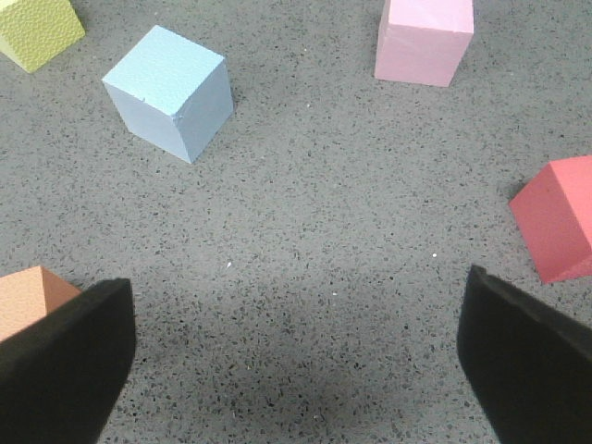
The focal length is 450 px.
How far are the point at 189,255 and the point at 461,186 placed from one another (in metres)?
0.205

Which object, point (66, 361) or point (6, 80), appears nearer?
point (66, 361)

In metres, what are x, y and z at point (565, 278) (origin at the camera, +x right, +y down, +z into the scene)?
(0.179, 0.052, 0.305)

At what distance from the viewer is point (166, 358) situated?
284 mm

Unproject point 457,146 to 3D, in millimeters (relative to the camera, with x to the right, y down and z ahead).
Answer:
(126, -43, 357)

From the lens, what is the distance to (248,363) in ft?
0.928

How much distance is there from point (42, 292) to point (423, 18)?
1.002 ft

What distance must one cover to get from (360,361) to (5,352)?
9.67 inches

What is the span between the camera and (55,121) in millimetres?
362

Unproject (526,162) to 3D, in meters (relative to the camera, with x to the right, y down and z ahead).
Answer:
(0.177, -0.030, 0.351)

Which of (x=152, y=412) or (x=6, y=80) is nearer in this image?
(x=152, y=412)

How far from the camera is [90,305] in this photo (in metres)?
0.084

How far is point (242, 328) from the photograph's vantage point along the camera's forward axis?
0.292 m

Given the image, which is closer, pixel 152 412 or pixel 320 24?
pixel 152 412

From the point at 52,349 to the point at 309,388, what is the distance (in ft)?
0.753

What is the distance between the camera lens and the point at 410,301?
11.88 inches

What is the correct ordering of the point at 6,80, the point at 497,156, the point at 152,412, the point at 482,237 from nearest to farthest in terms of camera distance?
the point at 152,412
the point at 482,237
the point at 497,156
the point at 6,80

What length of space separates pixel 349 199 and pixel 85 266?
18.9cm

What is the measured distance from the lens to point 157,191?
33.6 centimetres

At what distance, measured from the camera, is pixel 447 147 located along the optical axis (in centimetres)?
35.7

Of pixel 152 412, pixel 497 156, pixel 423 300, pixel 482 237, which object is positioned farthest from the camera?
pixel 497 156

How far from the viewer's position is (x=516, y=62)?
15.61 inches

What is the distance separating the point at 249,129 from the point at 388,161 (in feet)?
0.369
